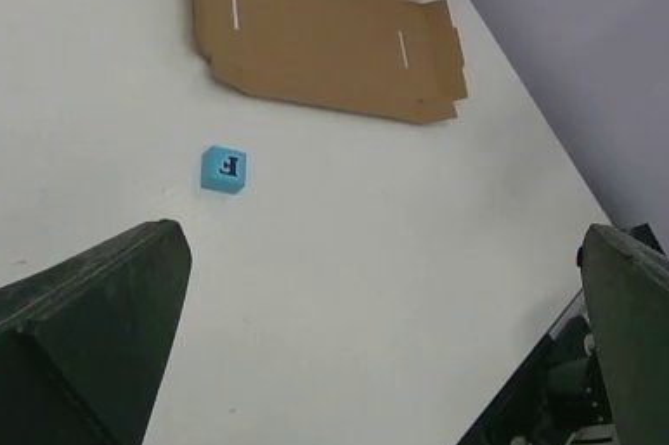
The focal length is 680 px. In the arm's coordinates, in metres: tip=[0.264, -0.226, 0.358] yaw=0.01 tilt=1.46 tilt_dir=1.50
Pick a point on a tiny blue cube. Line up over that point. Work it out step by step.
Tiny blue cube: at (224, 165)
Where the gripper would land: (26, 430)
Error right in the image ≈ 0.083 m
Error up in the image ≈ 0.199 m
Image right, in the arm's axes = (cos(yaw), sin(yaw)) = (cos(0.01), sin(0.01)) = (1.000, 0.010)
Image up, in the arm's axes = (-sin(yaw), cos(yaw)) = (-0.010, 1.000)
Move = error right × image right + error up × image up = 0.083 × (1.000, 0.010) + 0.199 × (-0.010, 1.000) = (0.081, 0.200) m
New position = tip + move = (0.264, -0.226) + (0.081, 0.200) = (0.345, -0.026) m
Distance to move = √(0.081² + 0.200²) = 0.216 m
Already lined up (within 0.02 m)? 0.216 ≥ 0.02, so no
